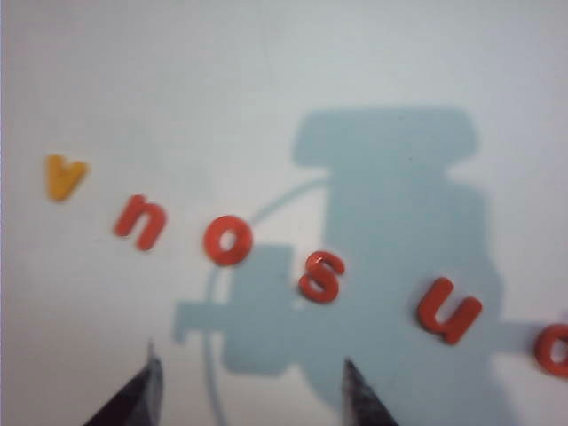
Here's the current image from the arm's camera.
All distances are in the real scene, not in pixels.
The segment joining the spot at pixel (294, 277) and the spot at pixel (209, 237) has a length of five centimetres.
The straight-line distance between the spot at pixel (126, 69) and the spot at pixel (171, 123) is four centimetres.
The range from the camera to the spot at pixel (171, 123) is twenty-two centimetres.
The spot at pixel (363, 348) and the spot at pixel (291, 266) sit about five centimetres from each other.
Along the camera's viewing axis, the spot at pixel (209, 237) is twenty-one centimetres out.
